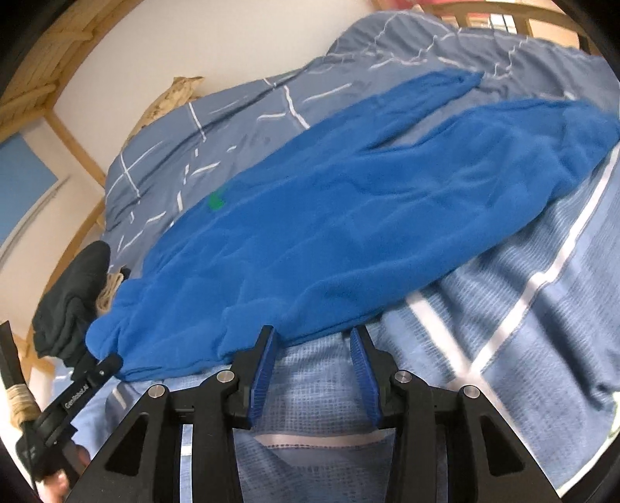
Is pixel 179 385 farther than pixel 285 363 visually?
Yes

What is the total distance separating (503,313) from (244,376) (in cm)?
10.5

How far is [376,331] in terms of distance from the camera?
0.114 m

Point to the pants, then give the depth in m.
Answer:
[329, 217], 0.168 m

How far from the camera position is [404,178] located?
5.88 inches

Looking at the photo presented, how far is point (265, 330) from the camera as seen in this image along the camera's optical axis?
11.2 cm

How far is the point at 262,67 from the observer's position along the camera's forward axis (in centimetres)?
85.0

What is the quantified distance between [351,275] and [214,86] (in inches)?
50.27

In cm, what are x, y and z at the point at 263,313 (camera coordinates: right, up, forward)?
(-3.0, -2.8, 14.0)

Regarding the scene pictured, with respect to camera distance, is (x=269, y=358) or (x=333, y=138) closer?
(x=269, y=358)

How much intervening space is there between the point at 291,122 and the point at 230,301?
0.389 metres

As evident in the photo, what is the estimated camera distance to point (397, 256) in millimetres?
118

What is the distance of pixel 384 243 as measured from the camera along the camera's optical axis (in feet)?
0.419

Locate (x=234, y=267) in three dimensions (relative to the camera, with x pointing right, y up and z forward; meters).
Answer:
(-0.060, -0.001, 0.176)

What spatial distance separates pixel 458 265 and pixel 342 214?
0.296 ft

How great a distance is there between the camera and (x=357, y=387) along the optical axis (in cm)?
10.2

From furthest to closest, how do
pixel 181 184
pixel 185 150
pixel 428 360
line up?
pixel 185 150 → pixel 181 184 → pixel 428 360

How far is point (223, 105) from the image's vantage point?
2.350 ft
